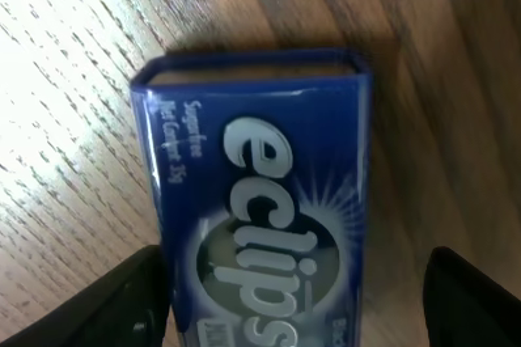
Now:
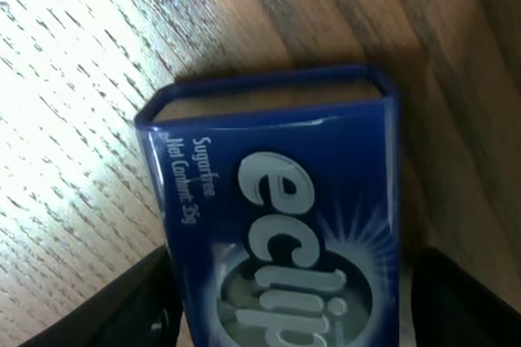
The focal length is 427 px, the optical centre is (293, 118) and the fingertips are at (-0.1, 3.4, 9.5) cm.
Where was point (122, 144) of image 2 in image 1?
[110, 112]
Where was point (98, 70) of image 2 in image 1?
[92, 39]
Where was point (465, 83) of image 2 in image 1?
[432, 72]
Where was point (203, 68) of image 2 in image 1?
[193, 43]
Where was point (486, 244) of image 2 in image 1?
[445, 222]
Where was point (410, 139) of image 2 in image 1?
[380, 119]
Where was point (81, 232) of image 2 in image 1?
[65, 196]
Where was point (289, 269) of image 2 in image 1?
[265, 229]
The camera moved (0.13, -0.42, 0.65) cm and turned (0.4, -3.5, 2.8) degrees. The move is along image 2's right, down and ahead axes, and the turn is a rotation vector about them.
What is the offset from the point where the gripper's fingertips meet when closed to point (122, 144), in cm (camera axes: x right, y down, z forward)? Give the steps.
In image 1: (110, 112)
Lens distortion: small
With the camera's turn undone = (110, 112) rotated by (-0.4, 3.5, -2.8) degrees = (140, 123)
Disparity in y = 123 - 144 = -21 px
Pixels from centre = 123 - 118 = 5 px
Depth = (focal length · move down - pixels from centre · move ahead) / disparity = (427 · (-0.42) - 5 · 0.65) / (-21) = (-179.34 - 3.25) / (-21) = -182.59 / (-21) = 8.7 cm
Right of the camera = (x - centre x) · depth / focal length = (122 - 293) · 8.7 / 427 = -3.5 cm
Down from the camera = (y - centre y) · depth / focal length = (144 - 118) · 8.7 / 427 = 0.5 cm
From the fingertips = (right, down, depth) - fingertips = (-3.5, 0.5, 8.7) - (-0.1, 3.4, 9.5) = (-3.4, -2.9, -0.8) cm
Is that point where the fingertips would close? no
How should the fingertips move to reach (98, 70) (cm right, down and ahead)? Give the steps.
In image 1: (92, 39)
Lens distortion: small
With the camera's turn undone = (92, 39) rotated by (-0.4, 3.5, -2.8) degrees = (120, 53)
Disparity in x = 120 - 98 = 22 px
Pixels from centre = 120 - 293 = -173 px
Depth = (focal length · move right - pixels from centre · move ahead) / disparity = (427 · 0.13 - (-173) · 0.65) / 22 = (55.51 - (-112.45)) / 22 = 167.96 / 22 = 7.6 cm
Right of the camera = (x - centre x) · depth / focal length = (98 - 293) · 7.6 / 427 = -3.5 cm
Down from the camera = (y - centre y) · depth / focal length = (70 - 118) · 7.6 / 427 = -0.9 cm
From the fingertips = (right, down, depth) - fingertips = (-3.5, -0.9, 7.6) - (-0.1, 3.4, 9.5) = (-3.4, -4.3, -1.9) cm
Is that point where the fingertips would close? no
